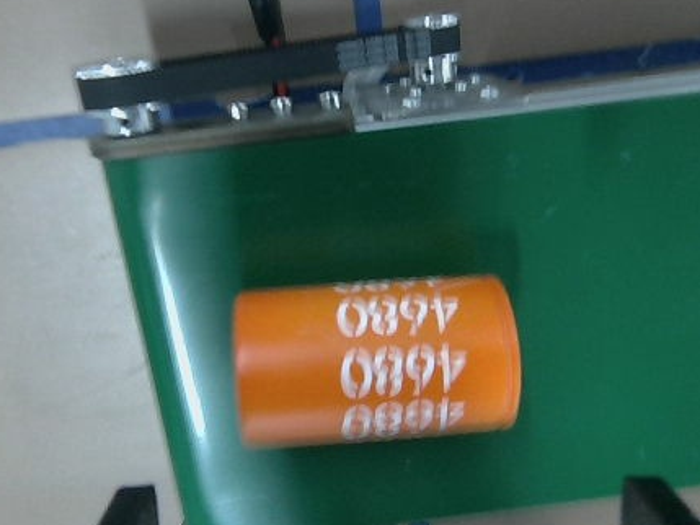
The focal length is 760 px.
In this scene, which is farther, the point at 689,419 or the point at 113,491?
the point at 113,491

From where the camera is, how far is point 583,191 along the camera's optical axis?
24.1cm

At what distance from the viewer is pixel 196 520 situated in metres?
0.277

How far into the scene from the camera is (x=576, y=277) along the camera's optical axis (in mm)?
253

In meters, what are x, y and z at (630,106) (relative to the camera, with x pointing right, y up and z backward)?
(0.085, 0.047, -0.231)

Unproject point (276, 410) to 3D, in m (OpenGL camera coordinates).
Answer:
(-0.021, -0.043, -0.223)

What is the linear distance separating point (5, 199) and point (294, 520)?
0.169m

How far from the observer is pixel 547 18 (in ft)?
0.948

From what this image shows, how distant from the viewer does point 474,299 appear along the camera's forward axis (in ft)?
0.747

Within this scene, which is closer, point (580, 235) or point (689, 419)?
point (580, 235)

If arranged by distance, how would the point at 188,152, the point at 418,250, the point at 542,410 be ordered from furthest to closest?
1. the point at 542,410
2. the point at 418,250
3. the point at 188,152

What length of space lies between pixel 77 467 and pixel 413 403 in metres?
0.198

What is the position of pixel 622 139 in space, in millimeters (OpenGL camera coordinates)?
(84, 38, -235)

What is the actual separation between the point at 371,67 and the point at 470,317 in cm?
8.5

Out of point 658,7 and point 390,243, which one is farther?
point 658,7

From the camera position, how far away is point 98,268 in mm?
313

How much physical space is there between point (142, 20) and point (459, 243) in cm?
14.4

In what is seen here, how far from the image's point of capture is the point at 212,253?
0.238 meters

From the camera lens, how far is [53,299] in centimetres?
31.7

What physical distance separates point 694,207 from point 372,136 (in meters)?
0.108

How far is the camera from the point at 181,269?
0.240m

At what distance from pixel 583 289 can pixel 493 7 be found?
113 mm

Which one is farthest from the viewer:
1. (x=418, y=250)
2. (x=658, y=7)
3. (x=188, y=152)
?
(x=658, y=7)
